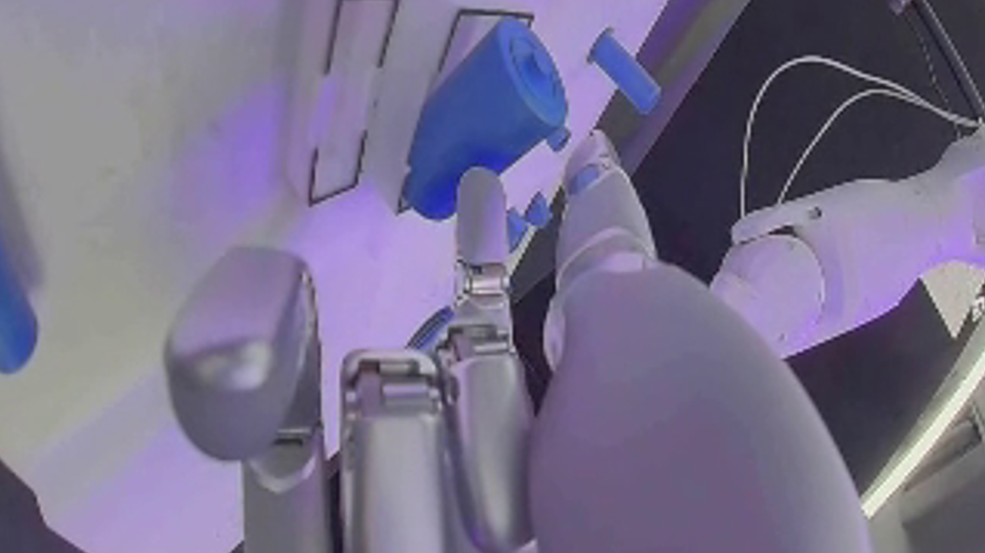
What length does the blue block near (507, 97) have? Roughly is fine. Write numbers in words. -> six centimetres
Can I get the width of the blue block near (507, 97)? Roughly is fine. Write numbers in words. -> three centimetres
